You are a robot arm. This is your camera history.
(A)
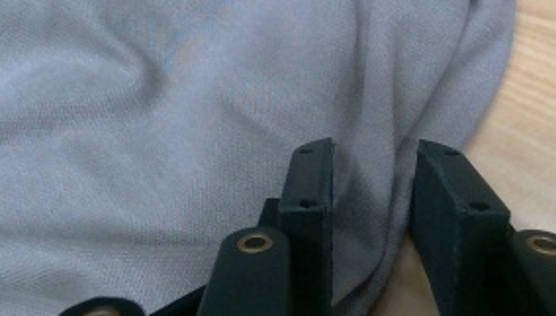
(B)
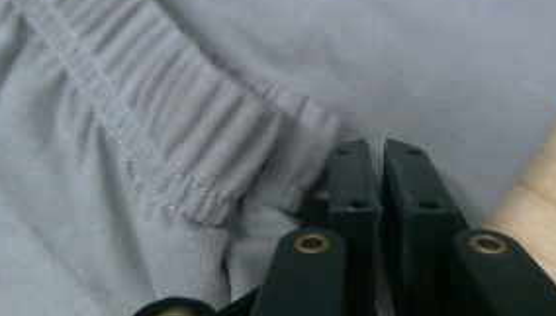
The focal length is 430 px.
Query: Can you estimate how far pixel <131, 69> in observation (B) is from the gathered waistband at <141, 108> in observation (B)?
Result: 15 mm.
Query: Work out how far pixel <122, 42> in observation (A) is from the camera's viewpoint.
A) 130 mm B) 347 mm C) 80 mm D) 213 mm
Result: A
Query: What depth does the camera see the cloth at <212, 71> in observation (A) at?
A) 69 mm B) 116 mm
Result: B
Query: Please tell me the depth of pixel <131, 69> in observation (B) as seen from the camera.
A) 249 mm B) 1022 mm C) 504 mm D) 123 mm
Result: D
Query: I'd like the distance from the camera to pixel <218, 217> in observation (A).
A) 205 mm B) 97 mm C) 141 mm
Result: B
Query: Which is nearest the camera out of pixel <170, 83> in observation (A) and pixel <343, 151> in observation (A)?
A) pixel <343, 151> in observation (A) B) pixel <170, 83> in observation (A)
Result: A
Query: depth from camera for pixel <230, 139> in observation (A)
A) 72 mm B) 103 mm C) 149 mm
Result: B
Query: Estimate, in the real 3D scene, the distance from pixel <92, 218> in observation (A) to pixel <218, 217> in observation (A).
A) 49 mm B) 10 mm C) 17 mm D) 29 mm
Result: D
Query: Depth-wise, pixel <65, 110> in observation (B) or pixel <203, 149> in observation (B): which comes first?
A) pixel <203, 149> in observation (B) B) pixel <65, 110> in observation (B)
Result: A
